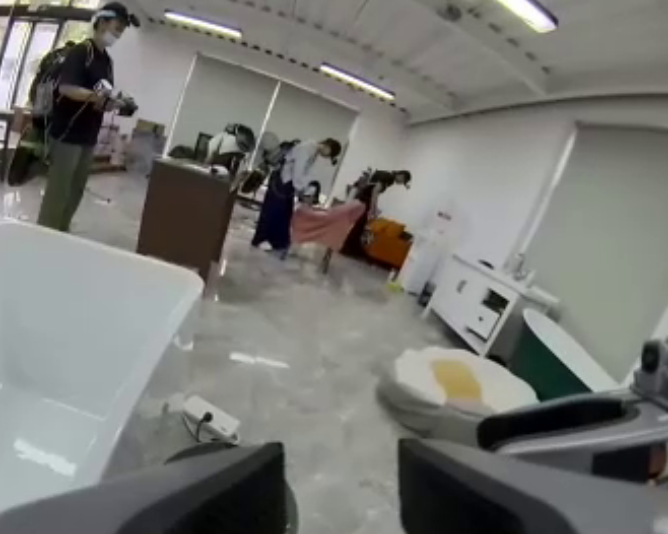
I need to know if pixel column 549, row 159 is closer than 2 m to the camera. No.
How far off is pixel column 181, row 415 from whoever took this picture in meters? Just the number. 0.95
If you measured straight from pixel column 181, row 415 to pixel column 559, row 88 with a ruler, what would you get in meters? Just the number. 3.80
